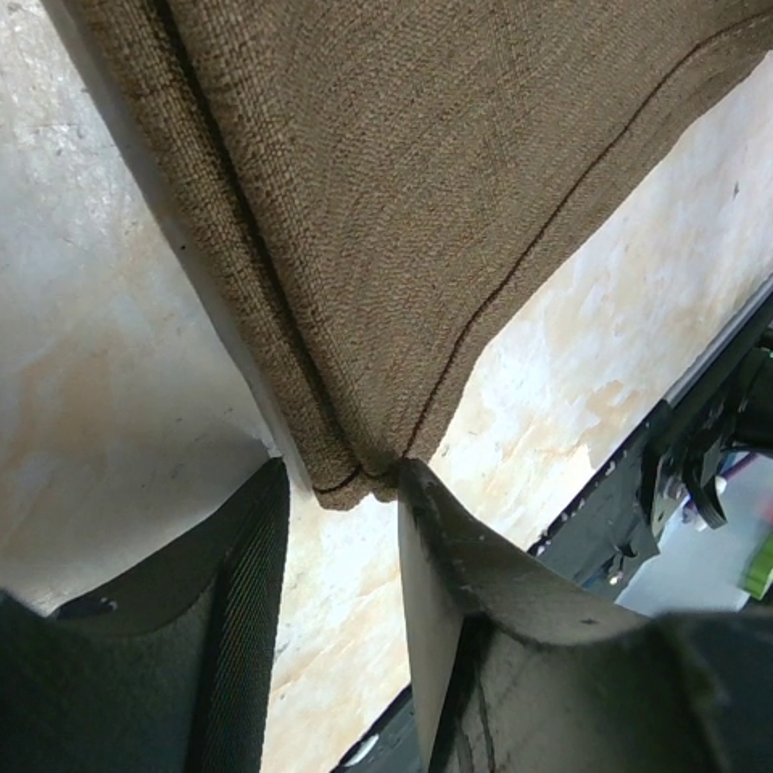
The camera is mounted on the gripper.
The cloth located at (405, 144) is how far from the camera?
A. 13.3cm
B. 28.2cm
A
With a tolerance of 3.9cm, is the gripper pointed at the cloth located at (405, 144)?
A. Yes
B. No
B
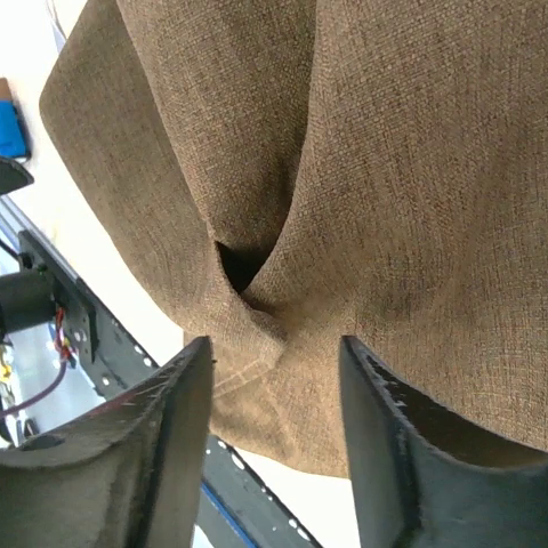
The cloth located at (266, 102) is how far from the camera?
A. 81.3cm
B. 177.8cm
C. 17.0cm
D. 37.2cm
C
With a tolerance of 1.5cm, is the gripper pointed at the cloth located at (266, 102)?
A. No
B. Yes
A
